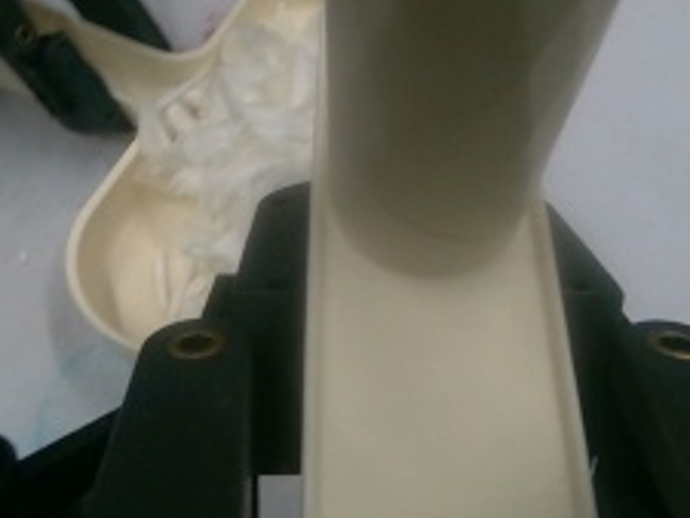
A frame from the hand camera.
[INFO] the surface at <624, 449> vs the surface at <581, 176> closest: The surface at <624, 449>.
[INFO] depth reading for the surface at <596, 262>: 8.9 centimetres.
[INFO] closer to viewer the surface at <124, 449> vs the surface at <164, 170>: The surface at <124, 449>.
[INFO] camera range to the surface at <47, 231>: 21.3 centimetres.
[INFO] range to the surface at <311, 19>: 26.9 centimetres.
